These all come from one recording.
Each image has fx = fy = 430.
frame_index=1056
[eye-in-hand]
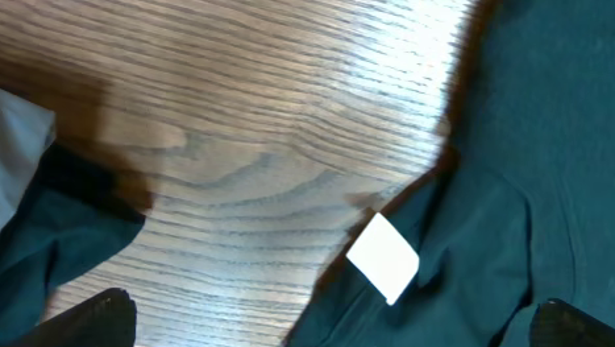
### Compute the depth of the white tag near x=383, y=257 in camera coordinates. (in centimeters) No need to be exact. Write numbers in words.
twenty-one centimetres

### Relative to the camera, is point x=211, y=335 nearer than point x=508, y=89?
no

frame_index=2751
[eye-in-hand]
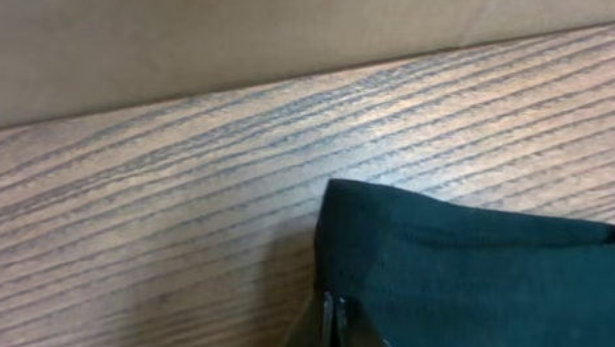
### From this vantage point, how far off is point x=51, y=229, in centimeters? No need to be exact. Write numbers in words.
seventeen centimetres

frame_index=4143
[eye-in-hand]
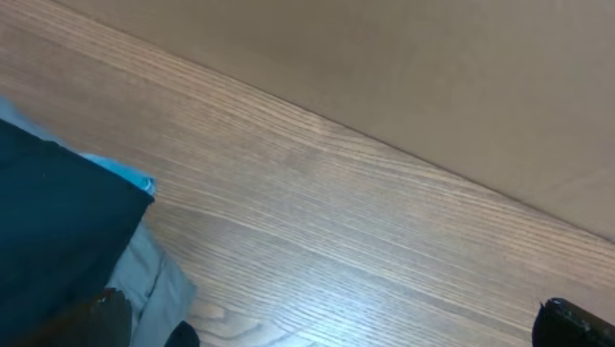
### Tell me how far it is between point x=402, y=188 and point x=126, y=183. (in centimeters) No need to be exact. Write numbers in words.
thirty-three centimetres

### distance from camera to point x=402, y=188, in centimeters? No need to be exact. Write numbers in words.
fifty-four centimetres

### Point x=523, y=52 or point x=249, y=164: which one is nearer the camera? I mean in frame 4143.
point x=523, y=52

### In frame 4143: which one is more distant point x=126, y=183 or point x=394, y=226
point x=394, y=226

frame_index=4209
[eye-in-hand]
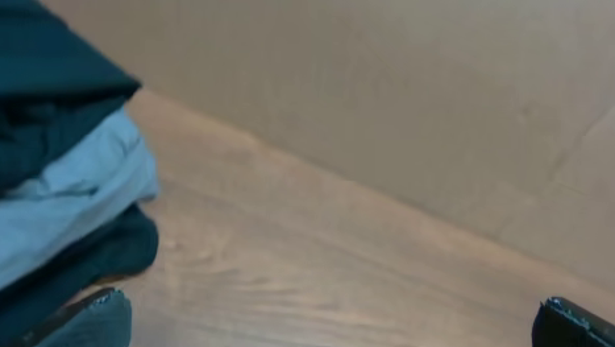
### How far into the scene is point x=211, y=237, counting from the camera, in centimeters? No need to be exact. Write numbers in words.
forty-seven centimetres

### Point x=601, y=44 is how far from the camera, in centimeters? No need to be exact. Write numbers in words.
fifty-three centimetres

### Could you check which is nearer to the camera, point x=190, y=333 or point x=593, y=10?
point x=190, y=333

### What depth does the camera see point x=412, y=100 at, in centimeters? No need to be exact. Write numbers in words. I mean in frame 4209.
sixty centimetres

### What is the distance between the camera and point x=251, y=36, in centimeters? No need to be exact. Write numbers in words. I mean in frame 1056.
nineteen centimetres

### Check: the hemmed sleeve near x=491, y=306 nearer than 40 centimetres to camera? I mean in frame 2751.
yes

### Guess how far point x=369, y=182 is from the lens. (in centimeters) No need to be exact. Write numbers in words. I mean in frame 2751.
eighteen centimetres

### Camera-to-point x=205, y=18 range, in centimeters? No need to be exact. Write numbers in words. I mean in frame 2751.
fifteen centimetres

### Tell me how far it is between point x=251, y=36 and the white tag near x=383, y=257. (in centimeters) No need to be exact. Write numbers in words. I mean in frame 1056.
twelve centimetres

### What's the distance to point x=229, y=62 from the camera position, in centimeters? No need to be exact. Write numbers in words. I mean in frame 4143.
fifty-one centimetres

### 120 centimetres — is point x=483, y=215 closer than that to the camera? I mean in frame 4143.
yes

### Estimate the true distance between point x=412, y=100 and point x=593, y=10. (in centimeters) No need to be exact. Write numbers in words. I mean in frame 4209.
twenty-five centimetres

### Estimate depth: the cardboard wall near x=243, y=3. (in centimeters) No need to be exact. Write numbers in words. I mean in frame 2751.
fourteen centimetres

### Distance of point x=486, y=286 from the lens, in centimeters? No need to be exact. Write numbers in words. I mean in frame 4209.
sixty centimetres

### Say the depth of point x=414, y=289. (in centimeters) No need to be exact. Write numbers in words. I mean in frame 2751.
seventeen centimetres

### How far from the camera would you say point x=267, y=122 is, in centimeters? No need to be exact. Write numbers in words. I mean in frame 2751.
nineteen centimetres

